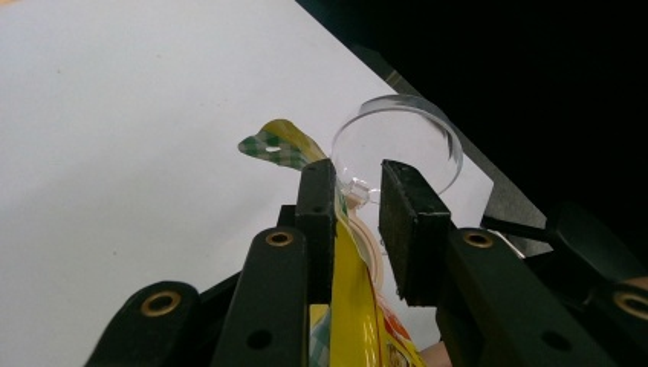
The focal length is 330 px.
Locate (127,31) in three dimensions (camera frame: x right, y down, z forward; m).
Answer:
(-0.195, -0.151, 0.326)

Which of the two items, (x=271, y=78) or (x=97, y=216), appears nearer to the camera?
(x=97, y=216)

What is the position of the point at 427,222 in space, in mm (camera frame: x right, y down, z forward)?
(25, 9, 79)

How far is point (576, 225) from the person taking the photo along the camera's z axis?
1.276 feet

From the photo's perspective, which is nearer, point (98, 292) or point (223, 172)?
point (98, 292)

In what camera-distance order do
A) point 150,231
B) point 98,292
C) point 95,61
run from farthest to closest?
point 95,61
point 150,231
point 98,292

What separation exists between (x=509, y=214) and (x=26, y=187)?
1610 mm

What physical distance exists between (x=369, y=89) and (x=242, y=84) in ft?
0.57

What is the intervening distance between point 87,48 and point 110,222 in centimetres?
17.0

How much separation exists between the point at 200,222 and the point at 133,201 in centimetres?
5.4

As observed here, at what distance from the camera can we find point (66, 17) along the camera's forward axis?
1.000 ft

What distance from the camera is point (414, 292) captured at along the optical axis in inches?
3.35

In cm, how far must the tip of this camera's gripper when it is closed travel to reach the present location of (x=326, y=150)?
26.2

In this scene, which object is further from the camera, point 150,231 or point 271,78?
point 271,78

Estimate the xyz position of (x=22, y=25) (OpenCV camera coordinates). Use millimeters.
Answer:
(-261, -137, 285)

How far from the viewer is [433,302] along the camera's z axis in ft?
0.28

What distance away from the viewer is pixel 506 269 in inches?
2.53

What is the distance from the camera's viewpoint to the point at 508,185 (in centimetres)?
146.1

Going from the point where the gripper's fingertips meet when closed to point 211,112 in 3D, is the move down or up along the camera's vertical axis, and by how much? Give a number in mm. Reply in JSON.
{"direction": "up", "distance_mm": 73}

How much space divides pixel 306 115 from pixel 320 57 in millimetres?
101

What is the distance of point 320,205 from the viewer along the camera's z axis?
8.4cm

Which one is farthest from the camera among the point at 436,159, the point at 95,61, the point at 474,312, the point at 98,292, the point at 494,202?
the point at 494,202

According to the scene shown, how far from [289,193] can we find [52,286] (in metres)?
0.19

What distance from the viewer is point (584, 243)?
0.38 metres

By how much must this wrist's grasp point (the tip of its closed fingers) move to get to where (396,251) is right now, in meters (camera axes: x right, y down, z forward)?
(0.010, 0.017, -0.020)

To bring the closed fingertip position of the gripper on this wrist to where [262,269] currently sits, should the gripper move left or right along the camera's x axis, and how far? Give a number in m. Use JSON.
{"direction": "left", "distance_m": 0.022}

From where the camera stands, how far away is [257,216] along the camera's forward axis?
305mm
